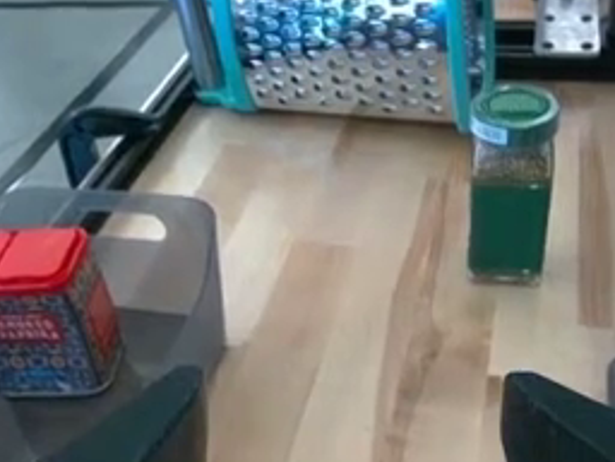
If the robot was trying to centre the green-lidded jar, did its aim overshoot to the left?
yes
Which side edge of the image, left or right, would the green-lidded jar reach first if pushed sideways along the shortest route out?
right
